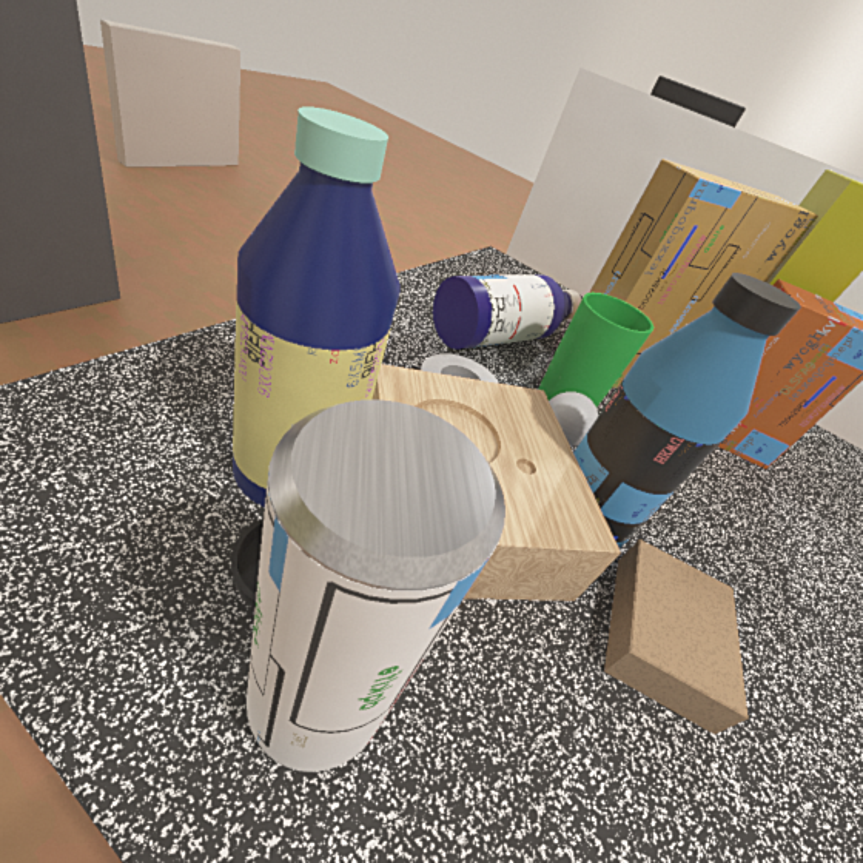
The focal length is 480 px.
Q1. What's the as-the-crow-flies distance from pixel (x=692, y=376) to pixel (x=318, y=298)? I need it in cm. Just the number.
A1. 16.4

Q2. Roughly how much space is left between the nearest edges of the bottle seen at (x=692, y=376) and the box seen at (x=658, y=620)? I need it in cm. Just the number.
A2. 0.5

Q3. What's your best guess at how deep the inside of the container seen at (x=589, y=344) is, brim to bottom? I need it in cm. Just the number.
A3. 8.1

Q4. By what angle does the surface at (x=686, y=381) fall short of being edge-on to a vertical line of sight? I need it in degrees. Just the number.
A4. 25

